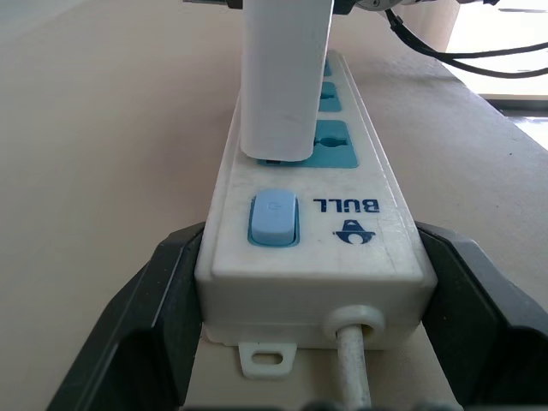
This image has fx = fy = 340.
The width of the blue switch seen at (272, 218) is 1.2 cm.
The distance from the camera to the charger seen at (284, 81) is 8.9 cm.
Measured from the camera, the blue switch seen at (272, 218) is 8.6 cm away.
